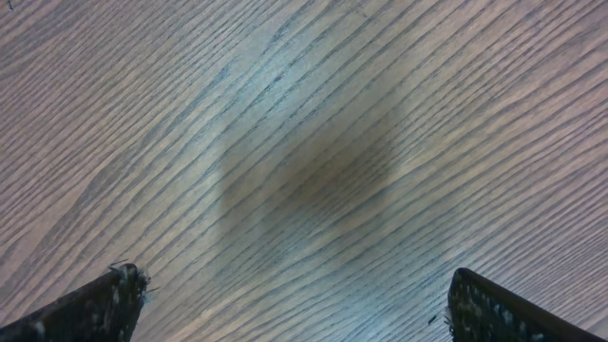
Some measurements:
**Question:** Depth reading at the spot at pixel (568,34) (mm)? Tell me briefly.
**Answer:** Roughly 185 mm from the viewpoint.

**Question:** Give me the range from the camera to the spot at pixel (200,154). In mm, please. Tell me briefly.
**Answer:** Roughly 200 mm.

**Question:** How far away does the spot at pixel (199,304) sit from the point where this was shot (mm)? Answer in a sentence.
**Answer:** The spot at pixel (199,304) sits about 215 mm away.

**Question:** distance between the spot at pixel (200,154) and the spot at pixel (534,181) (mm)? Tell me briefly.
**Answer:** approx 217 mm

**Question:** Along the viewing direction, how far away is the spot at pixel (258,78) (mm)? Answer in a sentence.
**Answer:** I'd estimate 193 mm.

